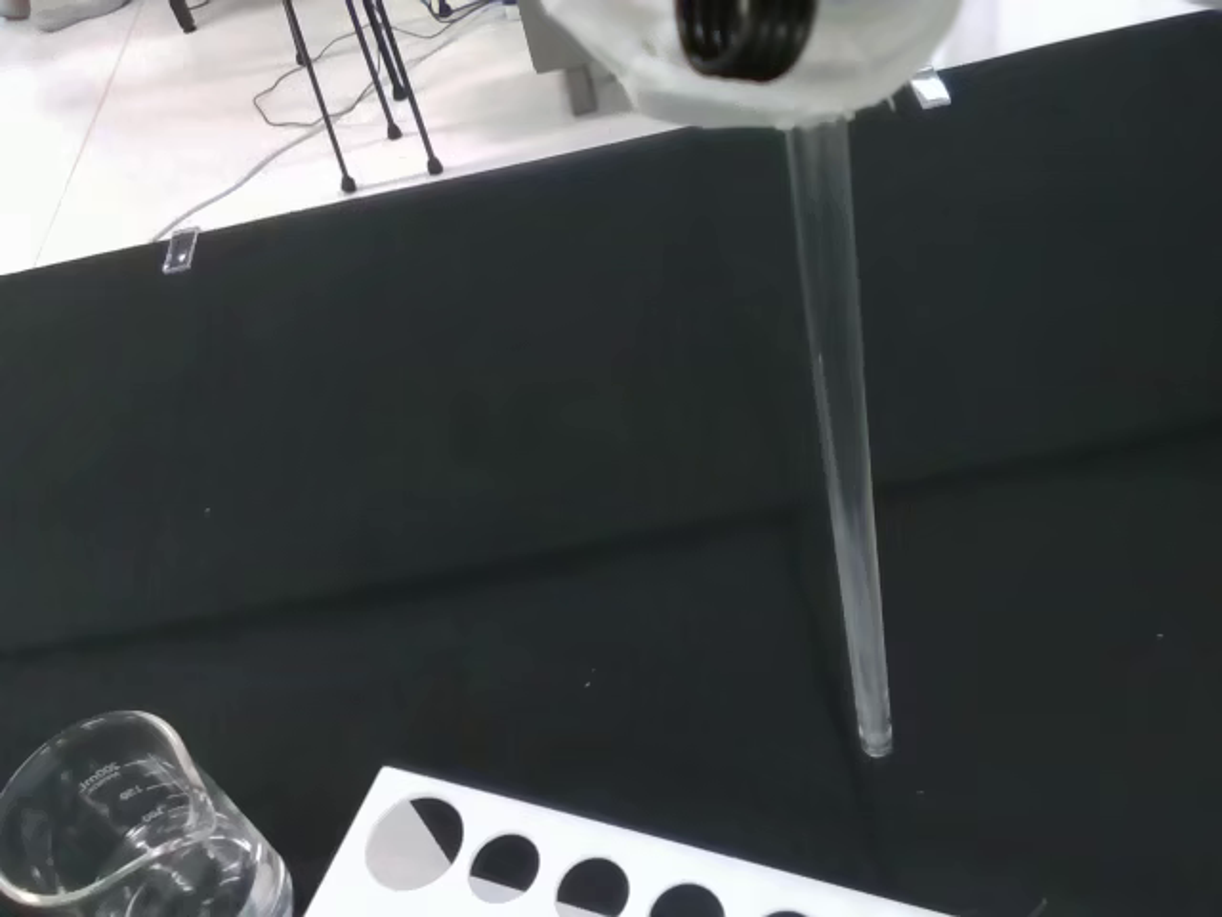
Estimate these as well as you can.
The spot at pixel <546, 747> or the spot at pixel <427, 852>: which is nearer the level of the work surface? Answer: It's the spot at pixel <546, 747>.
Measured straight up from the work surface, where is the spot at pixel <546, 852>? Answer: It's 9.0 centimetres up.
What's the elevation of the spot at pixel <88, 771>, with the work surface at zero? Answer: It's 7.7 centimetres up.
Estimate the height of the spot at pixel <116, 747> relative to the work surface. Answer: It's 8.1 centimetres up.
